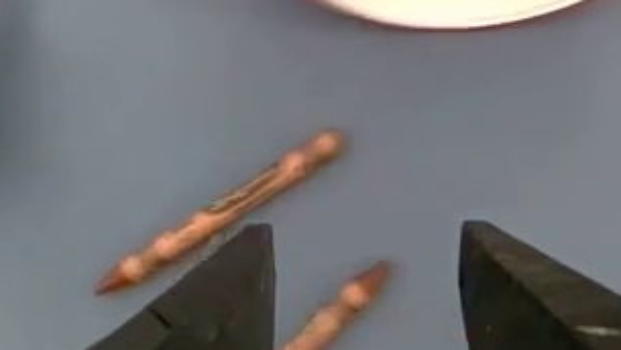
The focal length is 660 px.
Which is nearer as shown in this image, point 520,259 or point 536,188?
point 520,259

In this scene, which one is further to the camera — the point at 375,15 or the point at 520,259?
the point at 375,15

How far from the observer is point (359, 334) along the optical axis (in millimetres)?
207

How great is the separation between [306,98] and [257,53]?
0.076 ft

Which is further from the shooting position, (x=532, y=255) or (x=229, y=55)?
(x=229, y=55)

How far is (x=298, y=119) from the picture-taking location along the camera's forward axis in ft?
0.718

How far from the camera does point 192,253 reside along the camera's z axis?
0.214m

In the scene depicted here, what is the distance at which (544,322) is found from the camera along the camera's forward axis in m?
0.076

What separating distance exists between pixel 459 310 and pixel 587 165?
0.060 m

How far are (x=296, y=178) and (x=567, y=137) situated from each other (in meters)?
0.086

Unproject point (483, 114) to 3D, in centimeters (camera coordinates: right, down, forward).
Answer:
(5.5, -1.9, 21.3)

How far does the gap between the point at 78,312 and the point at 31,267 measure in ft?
0.074

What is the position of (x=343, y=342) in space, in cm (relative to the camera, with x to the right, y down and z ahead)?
(1.0, 5.2, 20.7)

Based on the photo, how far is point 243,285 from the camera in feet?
0.271

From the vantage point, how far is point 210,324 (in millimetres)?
73

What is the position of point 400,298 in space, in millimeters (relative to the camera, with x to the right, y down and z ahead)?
(28, 38, 208)

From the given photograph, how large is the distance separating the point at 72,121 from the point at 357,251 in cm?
10.7

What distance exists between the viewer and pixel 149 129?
223 millimetres

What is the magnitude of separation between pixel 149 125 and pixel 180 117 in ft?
0.035

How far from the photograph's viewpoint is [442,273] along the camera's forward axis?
0.681 feet

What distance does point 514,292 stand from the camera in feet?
0.273
